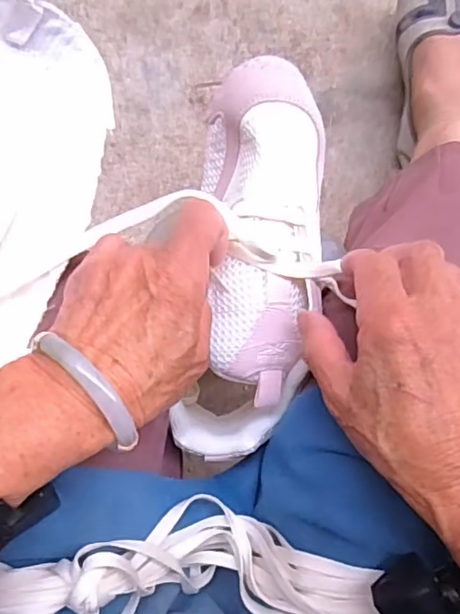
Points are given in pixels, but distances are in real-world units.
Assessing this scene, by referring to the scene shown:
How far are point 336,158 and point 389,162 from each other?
2.53 inches

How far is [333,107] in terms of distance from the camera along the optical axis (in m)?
0.71

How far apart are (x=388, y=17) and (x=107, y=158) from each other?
37.7cm

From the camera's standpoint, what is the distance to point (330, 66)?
0.72m

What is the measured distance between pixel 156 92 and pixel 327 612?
0.60m

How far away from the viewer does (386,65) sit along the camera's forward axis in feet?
2.34

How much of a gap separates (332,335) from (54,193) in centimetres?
17.9

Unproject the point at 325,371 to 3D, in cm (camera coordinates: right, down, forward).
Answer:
(4.8, 3.3, 28.2)

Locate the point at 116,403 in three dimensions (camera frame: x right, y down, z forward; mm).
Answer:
(-49, 42, 239)

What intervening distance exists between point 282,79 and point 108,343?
0.19m

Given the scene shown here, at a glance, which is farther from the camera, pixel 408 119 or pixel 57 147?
pixel 408 119

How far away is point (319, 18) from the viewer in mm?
719

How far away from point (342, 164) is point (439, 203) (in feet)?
0.95

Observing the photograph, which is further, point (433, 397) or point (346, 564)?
point (346, 564)

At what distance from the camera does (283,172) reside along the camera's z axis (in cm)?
32.9

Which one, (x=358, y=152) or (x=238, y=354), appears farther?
(x=358, y=152)

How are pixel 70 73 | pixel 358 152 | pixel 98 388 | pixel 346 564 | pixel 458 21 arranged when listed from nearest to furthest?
1. pixel 98 388
2. pixel 346 564
3. pixel 70 73
4. pixel 458 21
5. pixel 358 152

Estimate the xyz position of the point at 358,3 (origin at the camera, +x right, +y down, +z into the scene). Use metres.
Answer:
(0.155, -0.364, 0.719)

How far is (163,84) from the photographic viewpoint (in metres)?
0.70

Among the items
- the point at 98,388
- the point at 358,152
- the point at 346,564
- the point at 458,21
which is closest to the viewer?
the point at 98,388

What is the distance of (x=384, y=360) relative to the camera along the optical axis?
0.832ft

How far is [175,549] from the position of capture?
0.32 metres

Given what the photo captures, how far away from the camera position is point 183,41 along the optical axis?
705 millimetres
